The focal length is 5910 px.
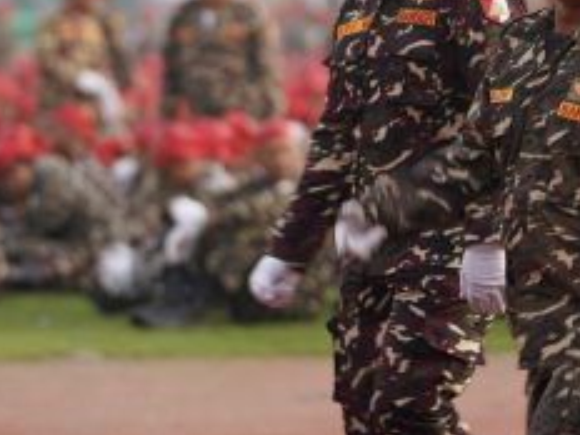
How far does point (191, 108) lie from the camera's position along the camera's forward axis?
39.9 metres

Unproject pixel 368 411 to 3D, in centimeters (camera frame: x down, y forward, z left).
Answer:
(47, 1419, -19)

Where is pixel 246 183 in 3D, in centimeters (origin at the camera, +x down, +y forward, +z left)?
(-18, 3167, 23)

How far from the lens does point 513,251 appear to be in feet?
43.2

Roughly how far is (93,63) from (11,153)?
524 cm

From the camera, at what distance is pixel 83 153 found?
36.9 meters

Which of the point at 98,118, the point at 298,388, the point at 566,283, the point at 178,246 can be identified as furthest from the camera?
the point at 98,118

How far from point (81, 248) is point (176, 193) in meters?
2.47

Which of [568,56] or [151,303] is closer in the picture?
[568,56]

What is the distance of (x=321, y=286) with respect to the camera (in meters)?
31.8

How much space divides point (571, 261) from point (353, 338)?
1539 millimetres

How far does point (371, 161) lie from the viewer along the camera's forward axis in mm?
14492

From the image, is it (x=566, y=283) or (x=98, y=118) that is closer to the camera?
(x=566, y=283)

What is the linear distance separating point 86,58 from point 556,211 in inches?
1130

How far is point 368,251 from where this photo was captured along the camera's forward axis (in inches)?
527

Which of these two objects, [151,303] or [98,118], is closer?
[151,303]

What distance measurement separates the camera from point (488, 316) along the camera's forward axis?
1380cm

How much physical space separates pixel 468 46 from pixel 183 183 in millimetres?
18316

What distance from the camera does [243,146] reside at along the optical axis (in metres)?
33.5

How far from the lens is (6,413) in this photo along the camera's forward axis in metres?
24.5

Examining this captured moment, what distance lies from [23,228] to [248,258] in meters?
5.22

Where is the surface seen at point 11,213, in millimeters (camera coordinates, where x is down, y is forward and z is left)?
(-23, 36822, 1737)

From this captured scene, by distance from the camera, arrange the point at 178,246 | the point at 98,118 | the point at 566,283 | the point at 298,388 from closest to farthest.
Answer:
the point at 566,283 < the point at 298,388 < the point at 178,246 < the point at 98,118
